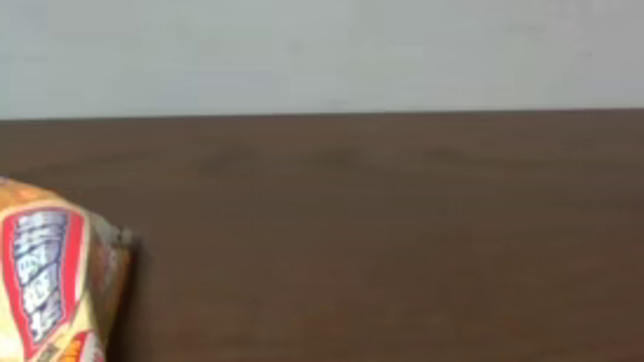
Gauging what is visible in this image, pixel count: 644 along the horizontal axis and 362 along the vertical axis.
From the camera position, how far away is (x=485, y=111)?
64.2 centimetres

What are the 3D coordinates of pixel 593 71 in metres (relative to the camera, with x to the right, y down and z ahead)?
(0.207, -0.083, 0.645)

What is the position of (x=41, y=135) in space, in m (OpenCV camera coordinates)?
(-0.217, -0.036, 0.567)

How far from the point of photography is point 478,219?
48.6cm

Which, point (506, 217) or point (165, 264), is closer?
point (165, 264)

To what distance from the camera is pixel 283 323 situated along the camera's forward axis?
383 millimetres

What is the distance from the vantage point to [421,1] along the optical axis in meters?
0.599

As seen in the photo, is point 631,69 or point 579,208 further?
point 631,69

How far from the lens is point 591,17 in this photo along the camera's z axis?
623 mm

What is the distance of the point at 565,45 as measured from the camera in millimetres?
632

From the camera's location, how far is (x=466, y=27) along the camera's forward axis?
0.613m

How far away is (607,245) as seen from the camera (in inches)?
18.38

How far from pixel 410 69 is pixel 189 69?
17.2cm

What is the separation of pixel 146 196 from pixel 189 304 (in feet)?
0.405

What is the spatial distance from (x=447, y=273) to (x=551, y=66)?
271 mm

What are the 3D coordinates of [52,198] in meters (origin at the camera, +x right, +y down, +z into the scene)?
(-0.131, 0.008, 0.358)

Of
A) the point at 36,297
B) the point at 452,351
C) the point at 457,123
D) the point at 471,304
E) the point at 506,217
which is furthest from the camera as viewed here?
the point at 457,123

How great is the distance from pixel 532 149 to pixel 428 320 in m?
0.228

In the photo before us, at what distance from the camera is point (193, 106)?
24.04 inches

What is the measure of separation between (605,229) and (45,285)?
0.332m

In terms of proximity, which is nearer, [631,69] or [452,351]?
[452,351]

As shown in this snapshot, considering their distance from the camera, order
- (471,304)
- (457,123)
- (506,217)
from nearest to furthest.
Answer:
(471,304)
(506,217)
(457,123)

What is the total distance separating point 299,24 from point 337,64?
4.4cm
